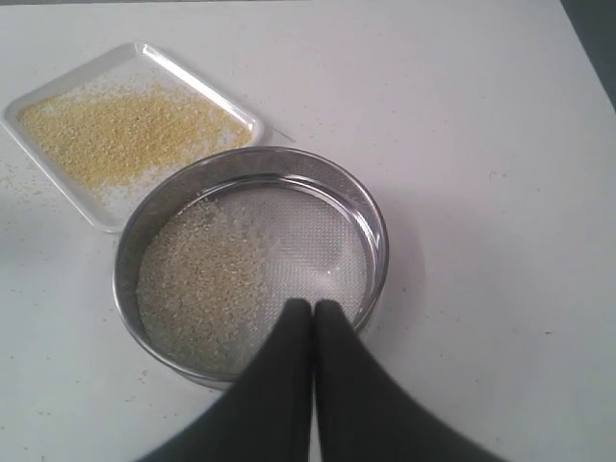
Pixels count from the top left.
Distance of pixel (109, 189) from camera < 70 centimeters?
yes
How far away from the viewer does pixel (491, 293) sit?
Looks like 38.9 centimeters.
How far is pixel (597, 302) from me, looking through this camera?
It's 38.3 centimeters away.
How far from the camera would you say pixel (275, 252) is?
Estimated at 41.2 centimeters.
